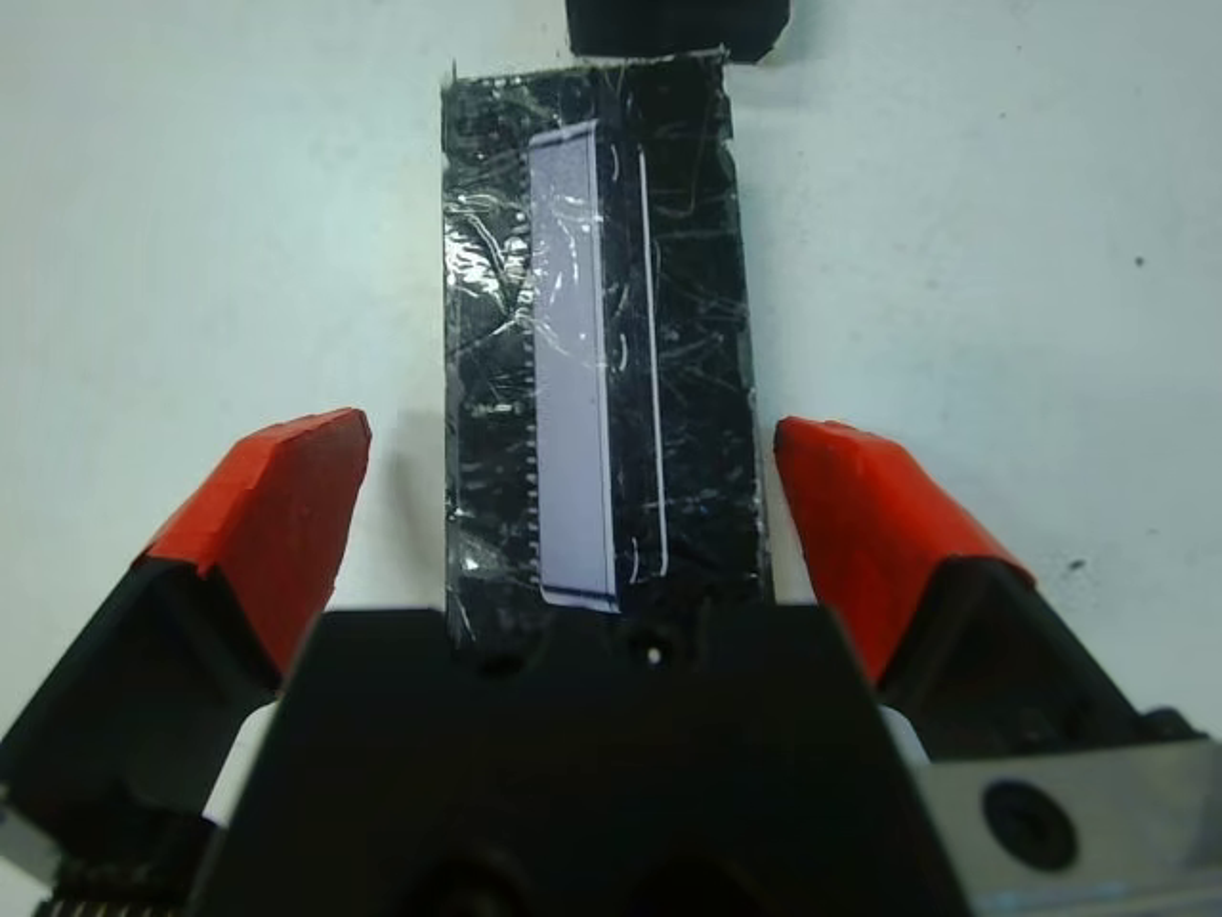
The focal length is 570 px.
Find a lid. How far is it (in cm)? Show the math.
Location: (594, 346)
Opposite edges: (446, 365), (746, 340)
Size in pixels = √((746 − 446)² + (365 − 340)²) = 301 px
Actual size ≈ 5.4 cm
Distance = focal length × actual size / size in pixels = 570 × 5.4 / 301 = 10.2 cm
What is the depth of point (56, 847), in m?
0.05
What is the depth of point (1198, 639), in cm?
10.6
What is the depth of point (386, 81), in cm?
15.1
